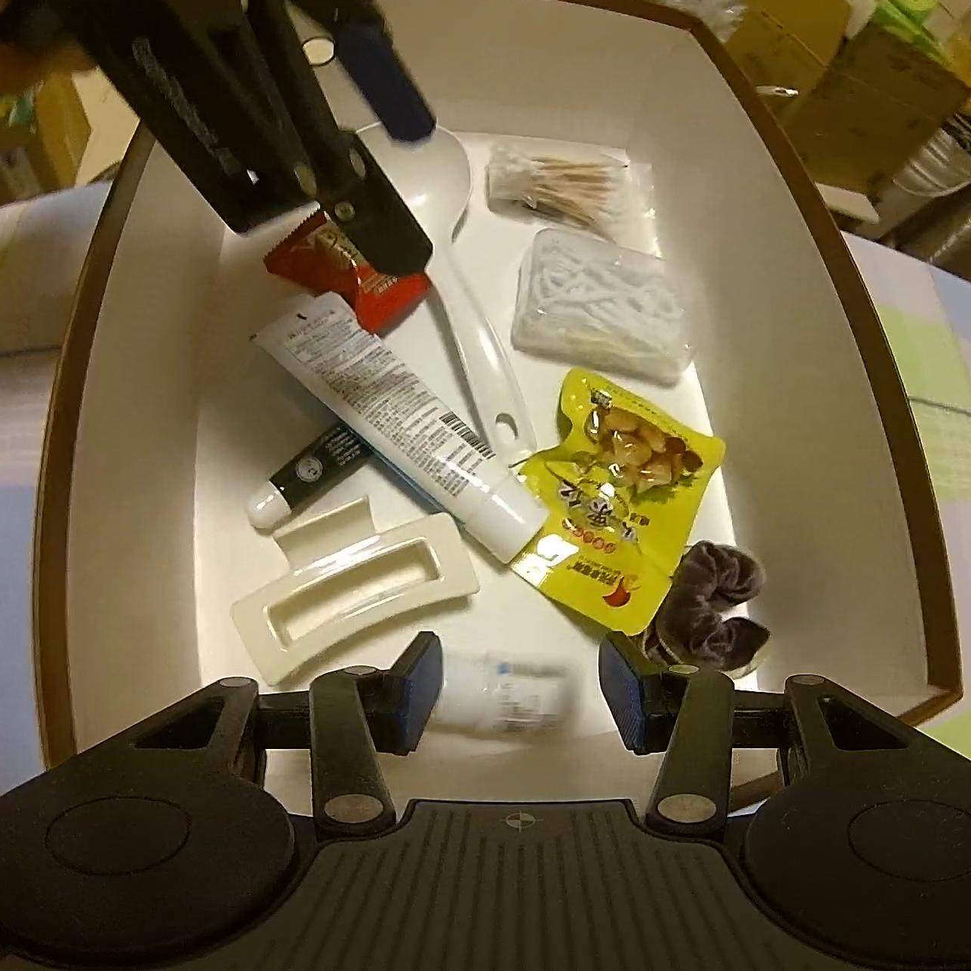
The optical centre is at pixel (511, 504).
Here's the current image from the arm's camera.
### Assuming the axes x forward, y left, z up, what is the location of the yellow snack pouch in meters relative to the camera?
(0.212, -0.040, 0.003)

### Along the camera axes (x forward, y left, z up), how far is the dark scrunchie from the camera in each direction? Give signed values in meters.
(0.193, -0.071, -0.032)

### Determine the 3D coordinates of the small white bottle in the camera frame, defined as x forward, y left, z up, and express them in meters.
(0.193, -0.001, -0.066)

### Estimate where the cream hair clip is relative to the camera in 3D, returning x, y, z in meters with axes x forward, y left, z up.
(0.189, 0.054, -0.031)

